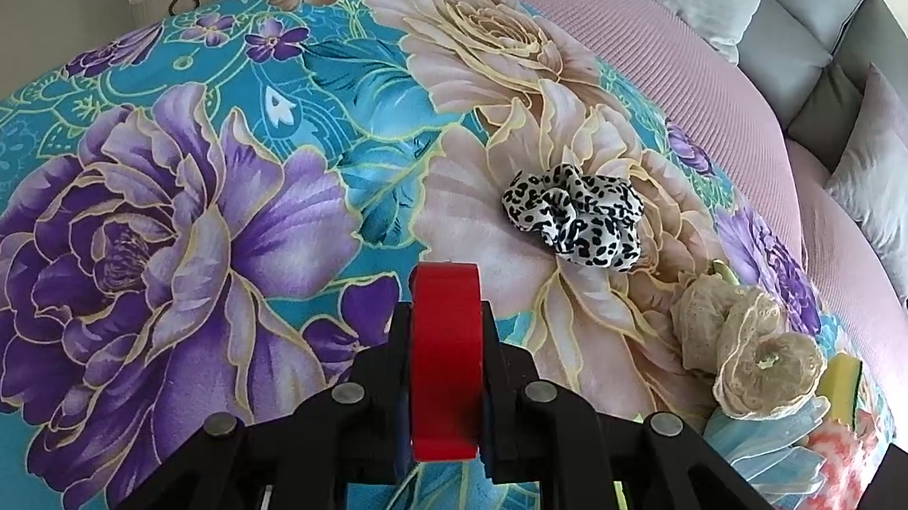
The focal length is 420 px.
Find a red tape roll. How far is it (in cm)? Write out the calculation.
Position in the image: (447, 323)
Endpoints: (409, 362), (481, 362)
Span in pixels = 481 - 409 = 72 px
True span ~ 1.5 cm
Depth = focal length * true span / span in pixels = 420 * 1.5 / 72 = 8.8 cm
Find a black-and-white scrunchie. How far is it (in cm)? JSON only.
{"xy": [586, 217], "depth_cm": 20.6}
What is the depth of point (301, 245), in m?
0.180
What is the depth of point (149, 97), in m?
0.185
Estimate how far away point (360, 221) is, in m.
0.198
